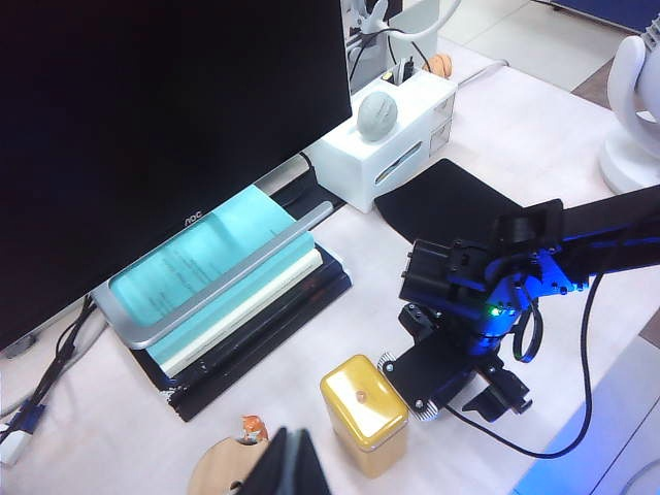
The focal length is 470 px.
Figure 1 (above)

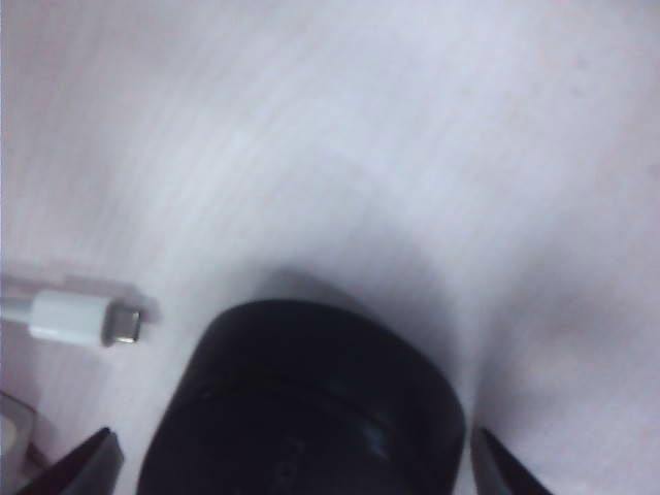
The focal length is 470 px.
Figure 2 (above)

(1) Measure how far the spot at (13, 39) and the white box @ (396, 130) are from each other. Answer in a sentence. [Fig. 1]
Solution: That's roughly 50.0 centimeters.
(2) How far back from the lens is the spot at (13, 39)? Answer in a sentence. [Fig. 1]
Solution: The depth is 34.1 centimeters.
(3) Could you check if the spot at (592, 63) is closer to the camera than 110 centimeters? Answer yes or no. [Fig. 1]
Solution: no
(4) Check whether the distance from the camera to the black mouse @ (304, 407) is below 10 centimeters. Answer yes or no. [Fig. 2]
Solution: yes
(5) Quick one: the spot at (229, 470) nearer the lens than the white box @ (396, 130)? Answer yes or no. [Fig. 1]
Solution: yes
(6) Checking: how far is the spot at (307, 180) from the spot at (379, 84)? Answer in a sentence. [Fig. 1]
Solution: It comes to 20.6 centimeters.
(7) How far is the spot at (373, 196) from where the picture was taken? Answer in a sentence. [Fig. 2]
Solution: The depth is 9.7 centimeters.
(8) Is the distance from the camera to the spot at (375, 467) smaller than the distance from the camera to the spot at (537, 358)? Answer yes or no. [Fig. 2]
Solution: yes
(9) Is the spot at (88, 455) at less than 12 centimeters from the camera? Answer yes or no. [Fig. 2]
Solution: yes
